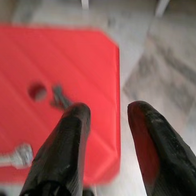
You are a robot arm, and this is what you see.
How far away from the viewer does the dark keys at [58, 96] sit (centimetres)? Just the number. 26
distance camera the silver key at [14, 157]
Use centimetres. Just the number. 23
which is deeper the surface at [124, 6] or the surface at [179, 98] surface at [124, 6]
